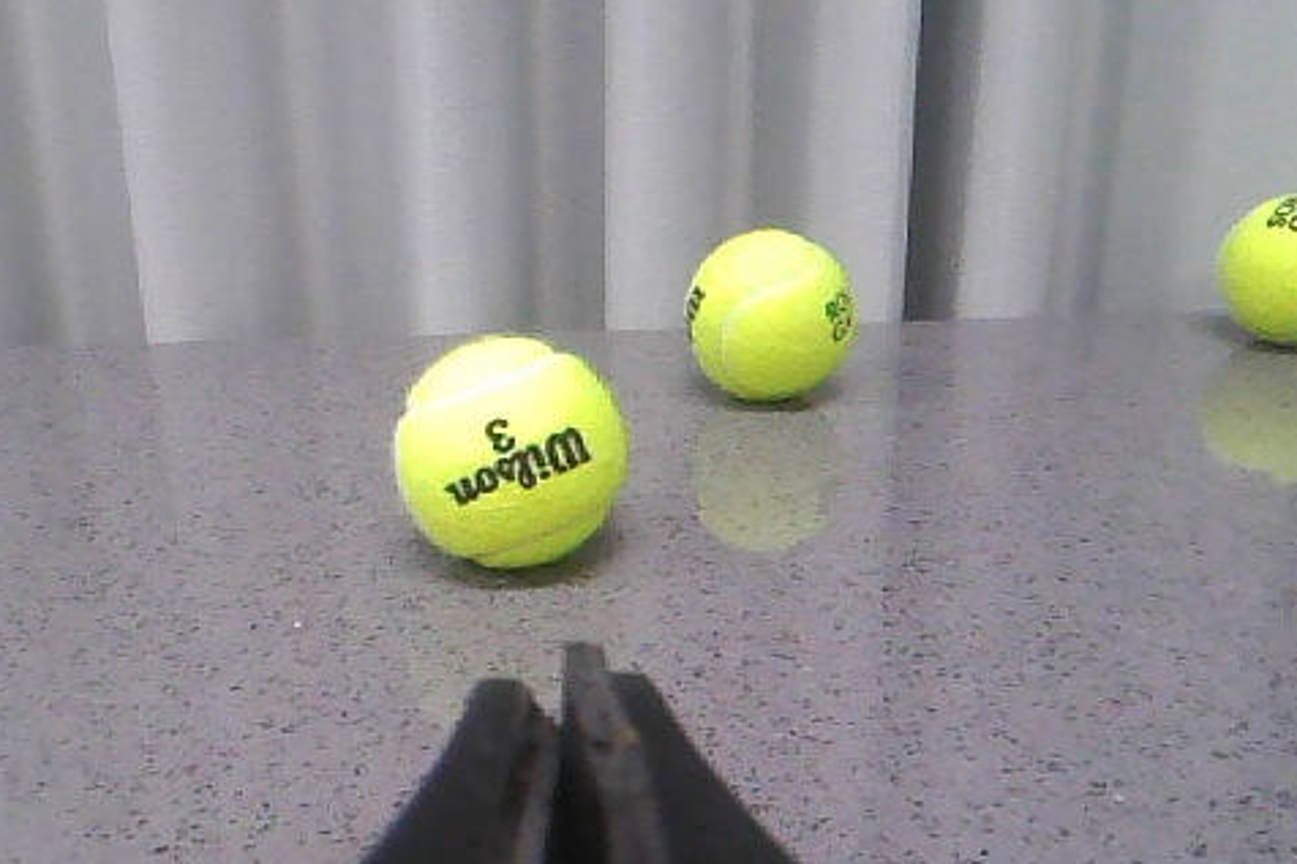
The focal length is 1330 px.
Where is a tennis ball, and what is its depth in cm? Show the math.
Pixel: (508, 432)
Edge pixels: (407, 409), (613, 497)
Apparent size = √((613 - 407)² + (497 - 409)²) = 224 px
True size ≈ 6.4 cm
Distance from the camera = focal length · true size / apparent size = 1330 · 6.4 / 224 = 38.0 cm
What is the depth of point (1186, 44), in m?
0.646
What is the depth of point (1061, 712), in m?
0.313
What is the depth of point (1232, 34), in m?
0.637
